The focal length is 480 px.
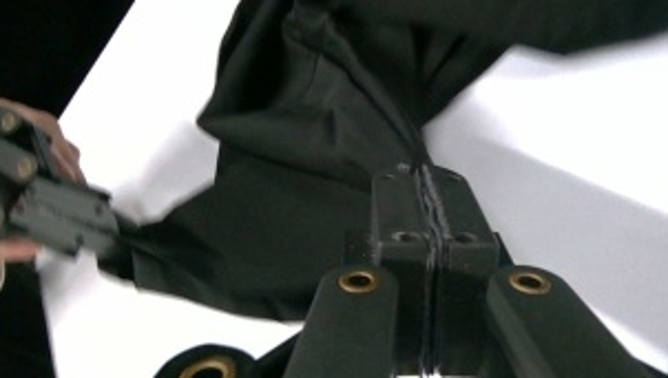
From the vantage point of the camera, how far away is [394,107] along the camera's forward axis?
0.544ft

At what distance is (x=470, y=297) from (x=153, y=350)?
0.204m

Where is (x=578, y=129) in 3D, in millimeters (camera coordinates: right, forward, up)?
(69, 130, 17)

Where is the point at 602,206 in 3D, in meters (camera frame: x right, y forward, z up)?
(0.069, 0.119, -0.005)

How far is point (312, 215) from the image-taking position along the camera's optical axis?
0.612 ft

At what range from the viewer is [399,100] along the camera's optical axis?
0.553 ft

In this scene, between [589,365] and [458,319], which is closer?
[589,365]

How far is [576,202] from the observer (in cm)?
12.4

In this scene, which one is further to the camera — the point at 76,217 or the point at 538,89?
the point at 76,217

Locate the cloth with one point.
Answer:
[341,111]

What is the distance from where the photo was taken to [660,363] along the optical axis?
3.93 inches

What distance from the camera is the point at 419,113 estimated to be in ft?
0.555

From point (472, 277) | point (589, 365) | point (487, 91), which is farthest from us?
point (487, 91)

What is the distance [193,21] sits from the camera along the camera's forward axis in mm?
369

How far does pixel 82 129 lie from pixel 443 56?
15.91 inches

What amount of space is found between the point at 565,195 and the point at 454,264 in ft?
0.222

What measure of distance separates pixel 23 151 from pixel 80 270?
6.42 inches

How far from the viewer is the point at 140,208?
31.0 cm
